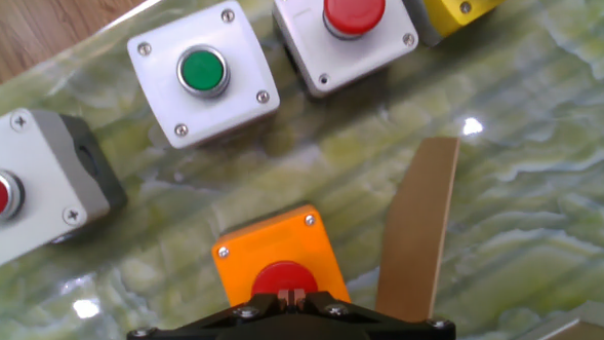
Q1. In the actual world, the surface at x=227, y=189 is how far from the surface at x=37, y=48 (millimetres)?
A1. 1067 millimetres

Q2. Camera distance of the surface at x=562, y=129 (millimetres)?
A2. 367 millimetres

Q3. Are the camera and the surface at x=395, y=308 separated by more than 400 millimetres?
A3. No

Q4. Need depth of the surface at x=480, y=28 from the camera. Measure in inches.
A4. 14.2 inches

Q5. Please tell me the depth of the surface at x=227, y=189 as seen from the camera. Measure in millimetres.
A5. 351 millimetres

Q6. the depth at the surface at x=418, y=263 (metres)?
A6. 0.282 metres

